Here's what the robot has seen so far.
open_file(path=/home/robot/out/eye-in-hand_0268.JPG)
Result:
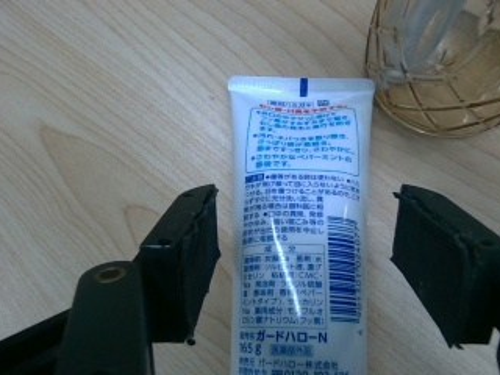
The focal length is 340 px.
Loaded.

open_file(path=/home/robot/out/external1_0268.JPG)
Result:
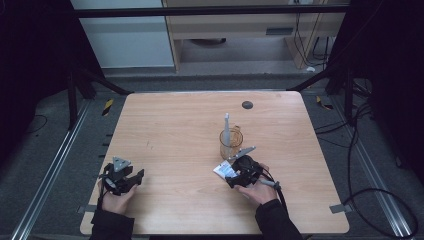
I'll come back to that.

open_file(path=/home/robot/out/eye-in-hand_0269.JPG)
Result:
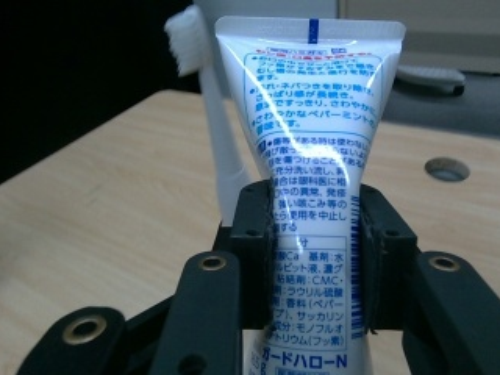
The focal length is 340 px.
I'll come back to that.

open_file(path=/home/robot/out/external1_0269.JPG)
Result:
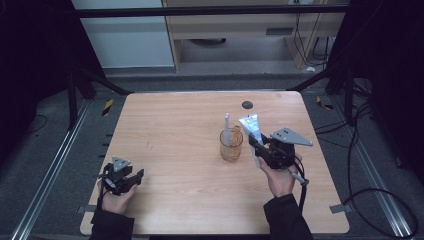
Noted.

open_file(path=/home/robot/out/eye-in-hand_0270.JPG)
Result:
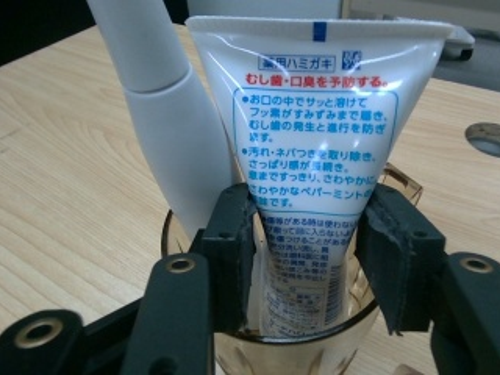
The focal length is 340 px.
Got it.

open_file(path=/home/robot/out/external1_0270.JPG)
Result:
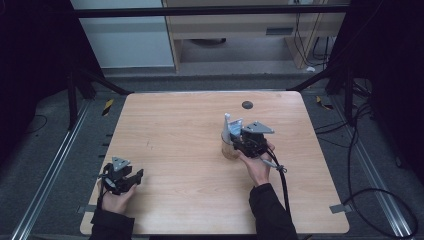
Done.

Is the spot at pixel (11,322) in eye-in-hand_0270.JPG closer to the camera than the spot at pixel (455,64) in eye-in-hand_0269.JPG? Yep
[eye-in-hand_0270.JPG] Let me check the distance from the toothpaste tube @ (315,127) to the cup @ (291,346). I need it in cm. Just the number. 5.2
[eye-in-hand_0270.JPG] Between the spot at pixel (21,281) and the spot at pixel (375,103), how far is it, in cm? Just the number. 24.1
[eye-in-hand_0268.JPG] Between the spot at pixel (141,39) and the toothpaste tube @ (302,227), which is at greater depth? spot at pixel (141,39)
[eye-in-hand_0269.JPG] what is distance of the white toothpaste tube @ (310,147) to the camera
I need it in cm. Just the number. 9.4
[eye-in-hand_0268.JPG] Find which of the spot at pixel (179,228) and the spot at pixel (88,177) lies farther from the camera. spot at pixel (88,177)
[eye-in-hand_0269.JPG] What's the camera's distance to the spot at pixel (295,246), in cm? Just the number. 8.6
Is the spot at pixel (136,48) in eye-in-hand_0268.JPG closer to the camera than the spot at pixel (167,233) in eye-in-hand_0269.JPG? Yep
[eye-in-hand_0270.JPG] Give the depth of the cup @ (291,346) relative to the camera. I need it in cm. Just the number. 7.9
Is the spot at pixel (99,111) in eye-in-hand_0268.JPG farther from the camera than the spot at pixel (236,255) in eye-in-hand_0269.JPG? Yep
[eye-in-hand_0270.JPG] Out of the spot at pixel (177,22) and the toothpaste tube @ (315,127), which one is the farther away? spot at pixel (177,22)
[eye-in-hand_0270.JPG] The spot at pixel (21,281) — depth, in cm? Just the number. 22.5
